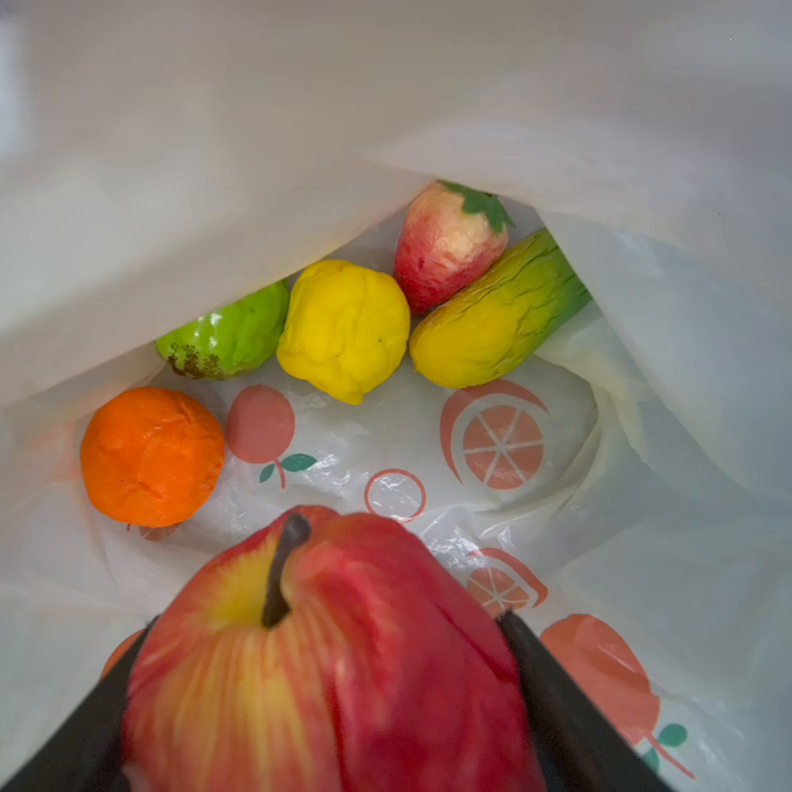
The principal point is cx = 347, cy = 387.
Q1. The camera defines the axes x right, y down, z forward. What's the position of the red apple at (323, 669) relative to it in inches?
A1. (-0.1, 1.5, 2.5)

